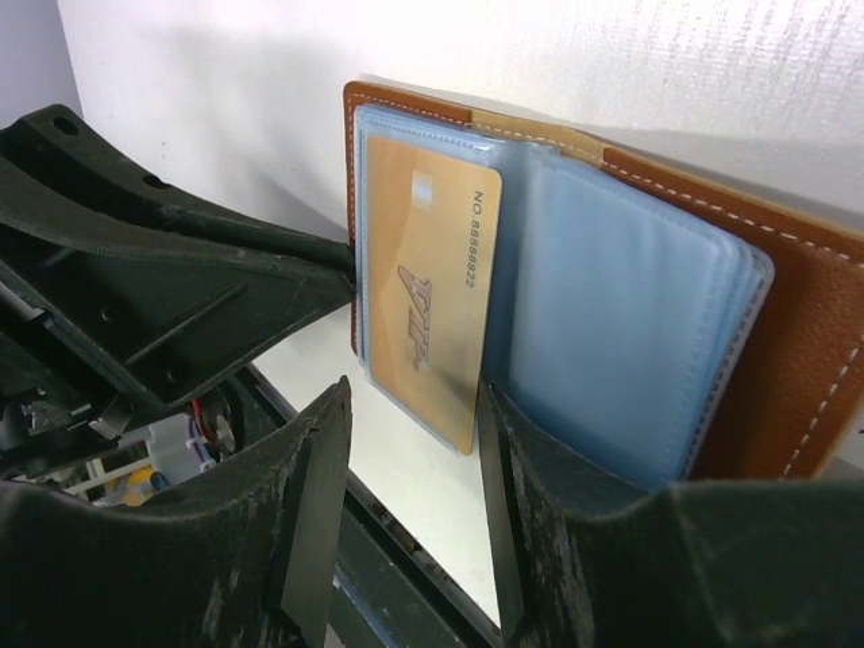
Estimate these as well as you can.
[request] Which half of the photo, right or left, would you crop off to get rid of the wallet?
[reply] right
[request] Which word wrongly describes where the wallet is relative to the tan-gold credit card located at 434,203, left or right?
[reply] left
